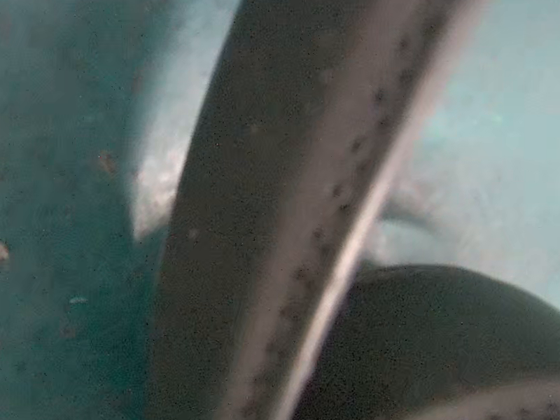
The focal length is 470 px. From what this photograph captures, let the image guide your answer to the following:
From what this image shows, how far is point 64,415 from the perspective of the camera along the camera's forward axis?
0.261 ft

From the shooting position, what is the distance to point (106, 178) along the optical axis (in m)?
0.071

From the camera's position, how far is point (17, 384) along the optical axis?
7.3 centimetres

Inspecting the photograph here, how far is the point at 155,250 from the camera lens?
0.258 feet

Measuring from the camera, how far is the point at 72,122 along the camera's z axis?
0.219ft

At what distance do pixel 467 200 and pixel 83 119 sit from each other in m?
0.076

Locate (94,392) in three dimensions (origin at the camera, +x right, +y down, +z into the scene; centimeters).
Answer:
(-3.5, 3.2, 8.1)

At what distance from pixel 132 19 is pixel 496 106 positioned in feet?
0.225

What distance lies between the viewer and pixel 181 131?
0.075 m

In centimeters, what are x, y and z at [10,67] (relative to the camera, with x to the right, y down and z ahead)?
(-3.7, -1.9, 6.1)

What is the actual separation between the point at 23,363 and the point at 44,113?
0.041 meters

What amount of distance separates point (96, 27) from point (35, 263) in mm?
35

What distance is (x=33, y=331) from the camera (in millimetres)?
72

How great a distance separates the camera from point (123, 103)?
0.070 m

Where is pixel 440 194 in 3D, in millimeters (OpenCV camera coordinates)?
(29, -2, 103)

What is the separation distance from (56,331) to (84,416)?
0.019 m

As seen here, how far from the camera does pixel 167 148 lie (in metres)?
0.075
